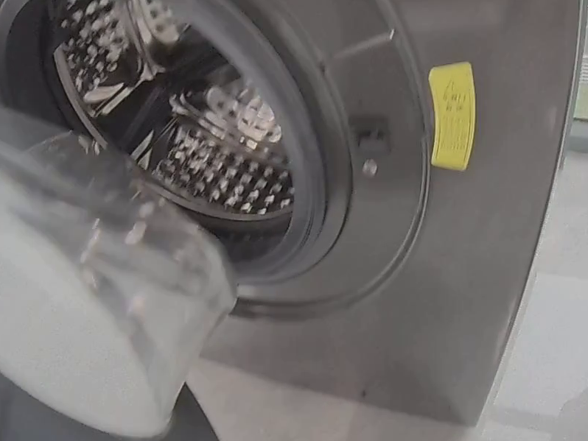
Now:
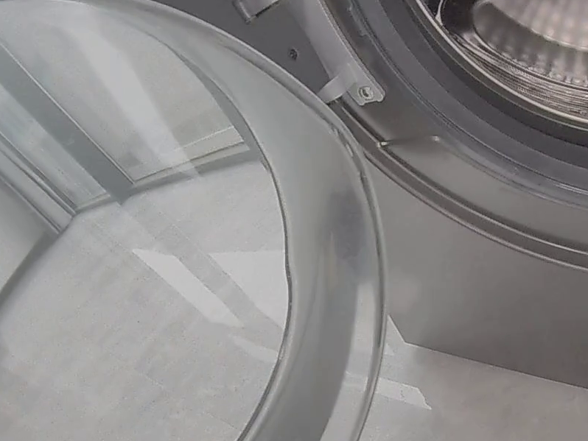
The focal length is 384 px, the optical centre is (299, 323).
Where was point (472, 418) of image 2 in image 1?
[207, 403]
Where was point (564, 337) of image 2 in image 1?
[241, 348]
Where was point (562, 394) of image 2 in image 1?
[269, 386]
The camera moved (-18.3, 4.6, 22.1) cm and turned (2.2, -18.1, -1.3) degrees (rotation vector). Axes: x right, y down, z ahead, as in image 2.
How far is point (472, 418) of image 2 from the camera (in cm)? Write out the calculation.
In image 1: (207, 403)
Lens distortion: too large to triangulate
Estimated depth ≈ 48.2 cm
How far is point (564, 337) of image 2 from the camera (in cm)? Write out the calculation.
In image 1: (241, 348)
Lens distortion: too large to triangulate
Estimated depth ≈ 35.4 cm
